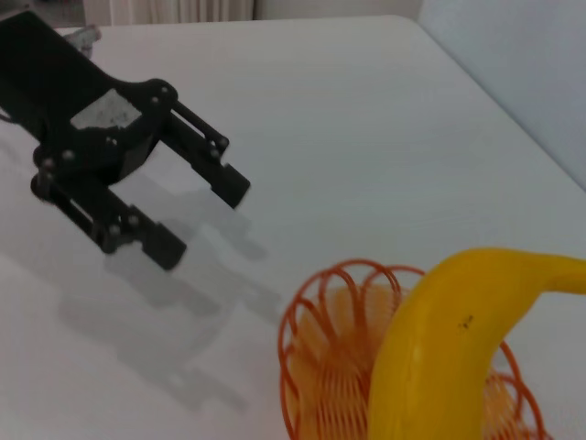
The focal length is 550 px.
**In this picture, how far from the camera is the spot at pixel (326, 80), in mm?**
536 mm

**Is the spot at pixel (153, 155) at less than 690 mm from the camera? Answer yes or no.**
yes

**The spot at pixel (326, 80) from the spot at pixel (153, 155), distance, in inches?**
7.7 in

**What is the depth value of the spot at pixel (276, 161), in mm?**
439 mm

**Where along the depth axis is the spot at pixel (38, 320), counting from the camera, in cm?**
31.5 cm

